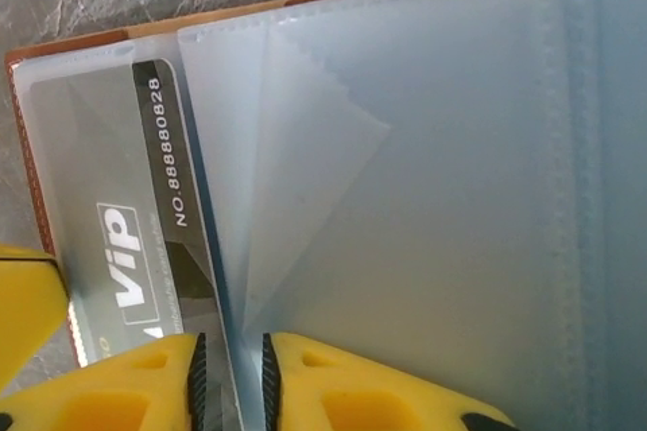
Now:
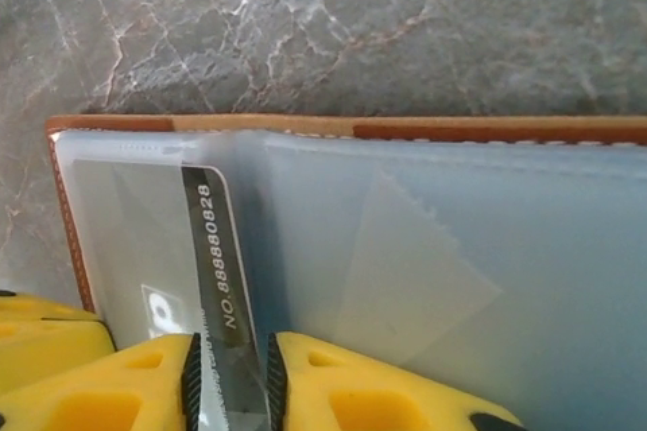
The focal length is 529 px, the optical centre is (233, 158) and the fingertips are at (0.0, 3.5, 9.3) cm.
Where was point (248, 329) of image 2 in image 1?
[200, 229]
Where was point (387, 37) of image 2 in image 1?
out of view
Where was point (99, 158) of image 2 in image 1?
[54, 75]
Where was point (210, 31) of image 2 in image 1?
out of view
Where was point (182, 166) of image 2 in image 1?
[133, 63]
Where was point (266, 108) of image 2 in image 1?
[204, 10]
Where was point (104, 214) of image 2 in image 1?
[60, 134]
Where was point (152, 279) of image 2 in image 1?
[107, 194]
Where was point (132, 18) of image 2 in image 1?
out of view
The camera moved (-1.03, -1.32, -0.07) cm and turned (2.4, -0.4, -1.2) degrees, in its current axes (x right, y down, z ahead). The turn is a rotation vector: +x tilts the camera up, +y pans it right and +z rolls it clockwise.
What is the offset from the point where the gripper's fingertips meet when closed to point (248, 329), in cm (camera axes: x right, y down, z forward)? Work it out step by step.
In image 1: (200, 229)
Lens distortion: small
With the camera's turn undone = (200, 229) rotated by (-2.4, 0.4, 1.2) degrees = (202, 251)
Shift in y = 251 - 329 = -78 px
Pixels from centre = 251 - 158 = 93 px
Depth = (focal length · move down - pixels from centre · move ahead) / shift = (529 · (-1.32) - 93 · (-0.07)) / (-78) = (-698.28 - (-6.51)) / (-78) = -691.77 / (-78) = 8.9 cm
Right of the camera = (x - centre x) · depth / focal length = (248 - 233) · 8.9 / 529 = 0.3 cm
Down from the camera = (y - centre y) · depth / focal length = (329 - 158) · 8.9 / 529 = 2.9 cm
From the fingertips = (right, down, depth) - fingertips = (0.3, 2.9, 8.9) - (0.0, 3.5, 9.3) = (0.3, -0.6, -0.4) cm
If I closed now, would that point be between the fingertips? yes
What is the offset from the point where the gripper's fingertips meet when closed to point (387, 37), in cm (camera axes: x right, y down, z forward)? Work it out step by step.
In image 1: out of view, so can't triangulate
Depth by eye ≈ 7.8 cm
Right of the camera = (x - centre x) · depth / focal length = (387 - 233) · 7.8 / 529 = 2.3 cm
Down from the camera = (y - centre y) · depth / focal length = (37 - 158) · 7.8 / 529 = -1.8 cm
From the fingertips = (right, down, depth) - fingertips = (2.3, -1.8, 7.8) - (0.0, 3.5, 9.3) = (2.3, -5.3, -1.5) cm
If I closed now, would that point be between the fingertips? no
